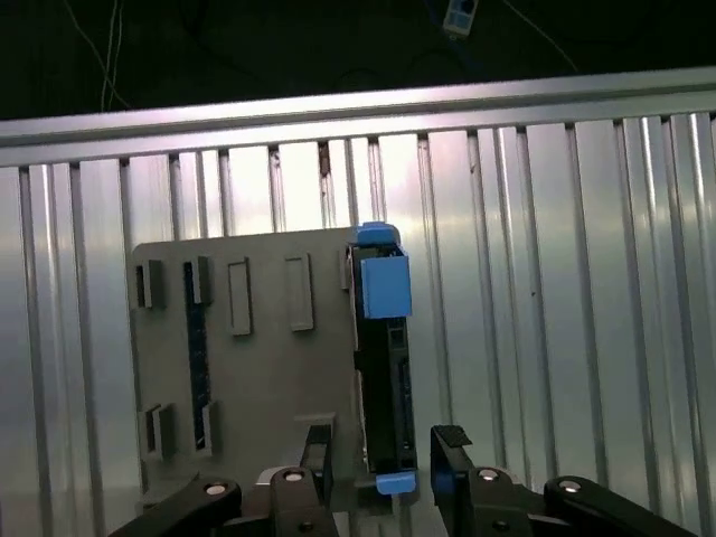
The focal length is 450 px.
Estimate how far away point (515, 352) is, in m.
0.351
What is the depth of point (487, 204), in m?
0.354
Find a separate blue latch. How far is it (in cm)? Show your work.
Position in the image: (388, 483)
Edge pixels: (376, 486), (415, 481)
Size in the image = √((415 − 376)² + (486 − 481)²) = 39 px
Actual size ≈ 1.6 cm
Depth = focal length × actual size / size in the image = 450 × 1.6 / 39 = 18.5 cm
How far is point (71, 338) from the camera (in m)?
0.348
